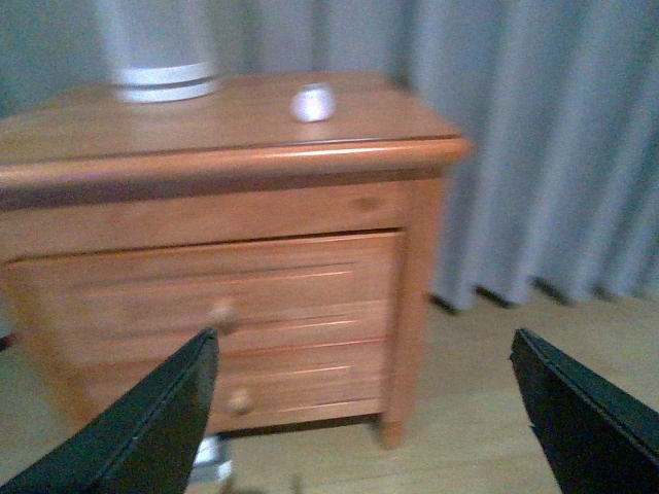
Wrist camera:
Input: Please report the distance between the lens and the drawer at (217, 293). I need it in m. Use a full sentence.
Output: The distance from the camera to the drawer at (217, 293) is 0.440 metres.
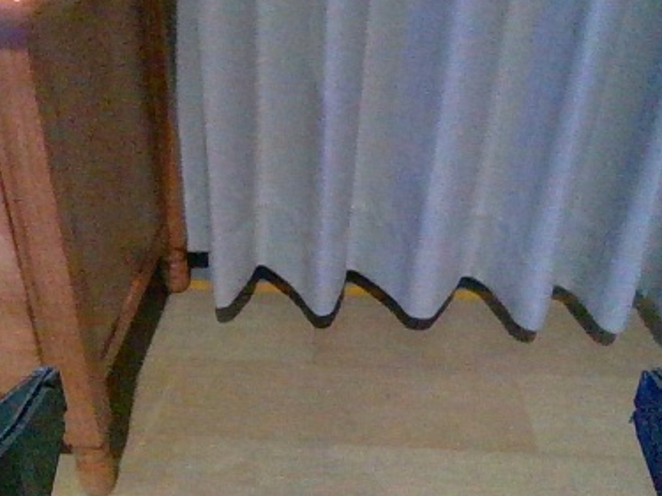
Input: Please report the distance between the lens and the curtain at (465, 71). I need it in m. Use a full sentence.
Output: The distance from the camera to the curtain at (465, 71) is 0.773 metres.
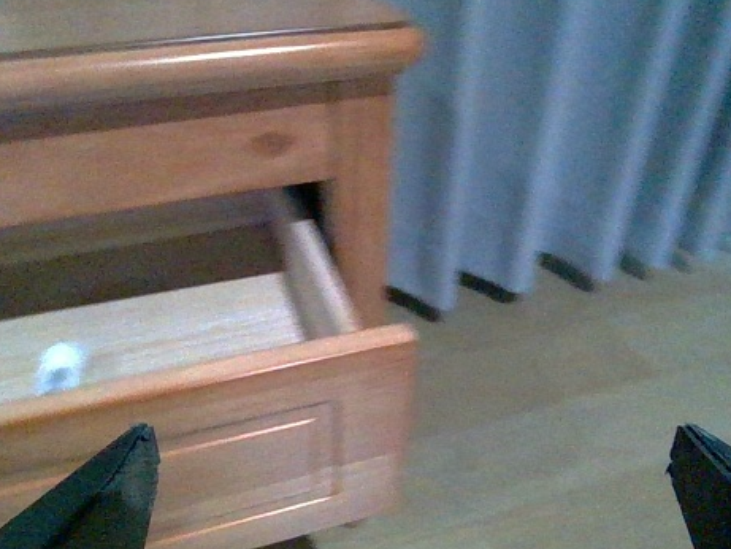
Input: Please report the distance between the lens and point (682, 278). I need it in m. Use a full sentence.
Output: The distance from the camera to point (682, 278) is 1.049 metres.
